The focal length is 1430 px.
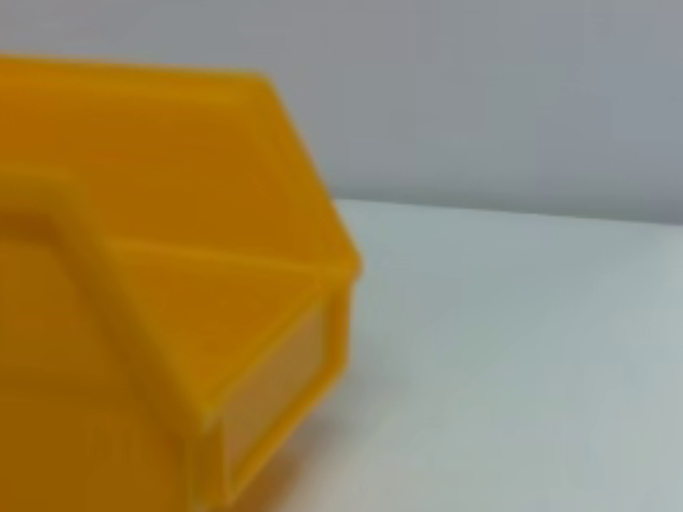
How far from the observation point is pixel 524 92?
776 millimetres

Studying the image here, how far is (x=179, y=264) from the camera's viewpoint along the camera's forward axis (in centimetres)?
48.9

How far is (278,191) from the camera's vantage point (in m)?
0.476

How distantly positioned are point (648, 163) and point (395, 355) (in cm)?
26.4

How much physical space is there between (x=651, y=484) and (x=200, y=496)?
0.552ft

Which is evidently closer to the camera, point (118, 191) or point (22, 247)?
point (22, 247)

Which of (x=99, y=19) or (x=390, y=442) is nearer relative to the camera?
(x=390, y=442)

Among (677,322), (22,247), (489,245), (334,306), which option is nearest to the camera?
(22,247)

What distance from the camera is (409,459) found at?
48.3 centimetres

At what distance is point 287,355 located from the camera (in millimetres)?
423

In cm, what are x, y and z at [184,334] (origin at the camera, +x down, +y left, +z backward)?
(2.7, 5.4, -48.7)

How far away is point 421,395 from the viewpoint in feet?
1.750

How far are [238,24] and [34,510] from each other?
0.451 m

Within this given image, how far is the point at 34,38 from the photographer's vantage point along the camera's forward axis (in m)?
0.819

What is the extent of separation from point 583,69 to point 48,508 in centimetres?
46.2

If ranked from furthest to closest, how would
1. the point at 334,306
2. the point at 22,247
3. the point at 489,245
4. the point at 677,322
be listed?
the point at 489,245, the point at 677,322, the point at 334,306, the point at 22,247

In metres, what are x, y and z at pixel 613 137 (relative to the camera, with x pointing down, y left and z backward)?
(-0.062, -0.142, -0.776)

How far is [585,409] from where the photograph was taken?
0.526 metres

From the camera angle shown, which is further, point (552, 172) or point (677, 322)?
point (552, 172)

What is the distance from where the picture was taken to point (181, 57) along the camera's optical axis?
805mm

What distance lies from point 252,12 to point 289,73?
0.127ft

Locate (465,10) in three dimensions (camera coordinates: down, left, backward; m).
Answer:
(-0.128, -0.064, -0.769)

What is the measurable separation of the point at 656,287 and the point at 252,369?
0.313 m
